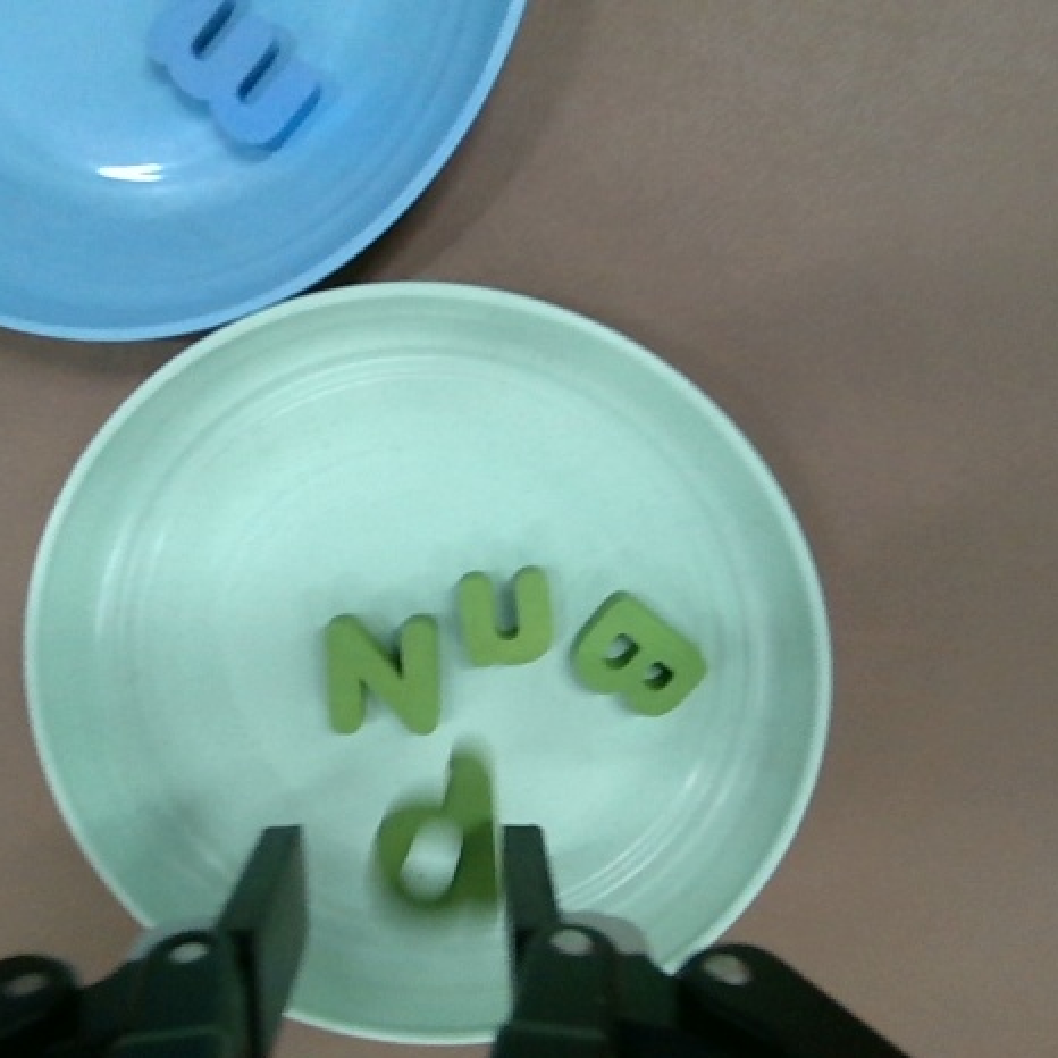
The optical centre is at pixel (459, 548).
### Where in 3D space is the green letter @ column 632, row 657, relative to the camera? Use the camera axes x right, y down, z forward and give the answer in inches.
1.8, 1.1, 8.9

